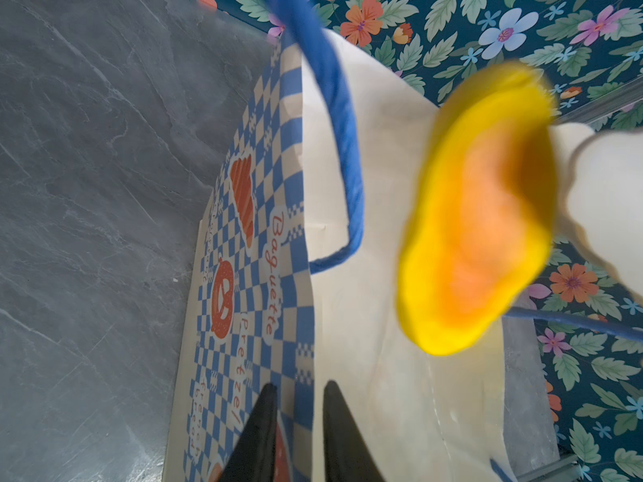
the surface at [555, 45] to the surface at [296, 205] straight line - 72.9 centimeters.
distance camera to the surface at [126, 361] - 27.4 centimeters.
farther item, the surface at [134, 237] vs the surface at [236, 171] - The surface at [134, 237].
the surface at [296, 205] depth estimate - 9.7 centimeters.
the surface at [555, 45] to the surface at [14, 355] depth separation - 32.2 centimeters.
